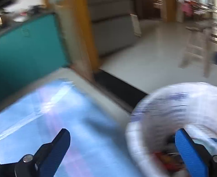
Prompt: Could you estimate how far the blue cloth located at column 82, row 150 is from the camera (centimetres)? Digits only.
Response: 20.6

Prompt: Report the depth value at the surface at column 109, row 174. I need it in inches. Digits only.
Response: 6.5

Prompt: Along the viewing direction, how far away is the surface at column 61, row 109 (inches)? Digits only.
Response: 11.5

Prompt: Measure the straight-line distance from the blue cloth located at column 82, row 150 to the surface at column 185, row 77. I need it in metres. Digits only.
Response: 1.229

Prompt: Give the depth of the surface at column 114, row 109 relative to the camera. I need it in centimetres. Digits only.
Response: 101.2

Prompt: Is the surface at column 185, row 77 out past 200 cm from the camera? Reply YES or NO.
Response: NO.

